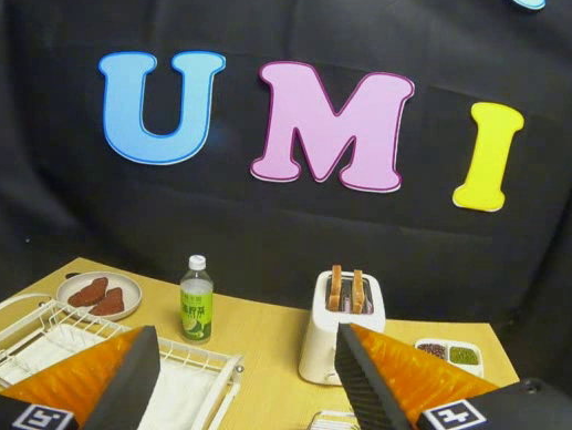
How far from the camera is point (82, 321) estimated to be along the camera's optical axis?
23.80 inches

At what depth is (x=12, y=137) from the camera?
0.815 metres

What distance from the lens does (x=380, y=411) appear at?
92 mm

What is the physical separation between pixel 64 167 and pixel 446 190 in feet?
3.270

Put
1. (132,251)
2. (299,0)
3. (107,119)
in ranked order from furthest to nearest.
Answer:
1. (132,251)
2. (107,119)
3. (299,0)

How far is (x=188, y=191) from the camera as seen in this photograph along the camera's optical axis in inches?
33.18

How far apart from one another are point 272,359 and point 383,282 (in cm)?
40.7

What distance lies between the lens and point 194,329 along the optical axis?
609mm

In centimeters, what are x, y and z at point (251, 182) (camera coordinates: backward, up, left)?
(-83.6, 8.7, 7.9)

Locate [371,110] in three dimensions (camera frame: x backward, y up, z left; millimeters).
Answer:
(-791, 273, -201)

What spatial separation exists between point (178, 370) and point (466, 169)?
2.670 ft

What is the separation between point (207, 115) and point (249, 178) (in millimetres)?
196

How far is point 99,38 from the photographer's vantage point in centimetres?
74.2

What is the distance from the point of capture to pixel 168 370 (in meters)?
0.536

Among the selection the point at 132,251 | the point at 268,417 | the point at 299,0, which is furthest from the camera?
the point at 132,251

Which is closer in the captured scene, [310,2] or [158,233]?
[310,2]

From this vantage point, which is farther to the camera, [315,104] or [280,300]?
[280,300]

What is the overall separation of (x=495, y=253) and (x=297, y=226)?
567 millimetres

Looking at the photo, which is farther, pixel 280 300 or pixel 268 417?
pixel 280 300

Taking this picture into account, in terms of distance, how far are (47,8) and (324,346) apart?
3.924 feet

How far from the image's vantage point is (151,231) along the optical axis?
87.4 centimetres

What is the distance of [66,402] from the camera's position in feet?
0.258

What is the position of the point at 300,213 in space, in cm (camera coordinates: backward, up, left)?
(-85.5, 0.4, -3.4)
